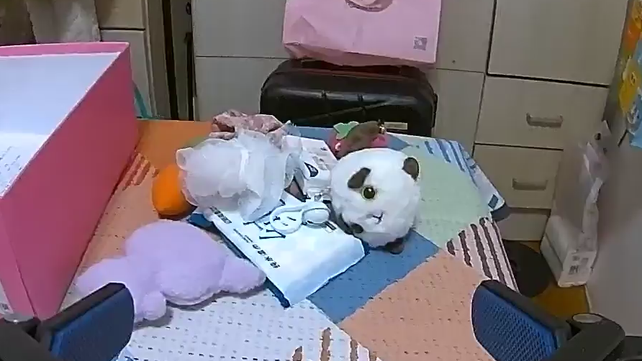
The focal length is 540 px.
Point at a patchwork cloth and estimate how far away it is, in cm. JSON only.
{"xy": [309, 359], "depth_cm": 33.8}
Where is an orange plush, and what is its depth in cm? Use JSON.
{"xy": [169, 191], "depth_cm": 44.6}
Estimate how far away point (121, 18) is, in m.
1.36
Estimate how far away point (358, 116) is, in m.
1.05
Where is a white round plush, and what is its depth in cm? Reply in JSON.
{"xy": [377, 197], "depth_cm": 40.0}
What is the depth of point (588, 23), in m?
1.08
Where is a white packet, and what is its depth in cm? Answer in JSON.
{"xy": [301, 247], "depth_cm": 40.8}
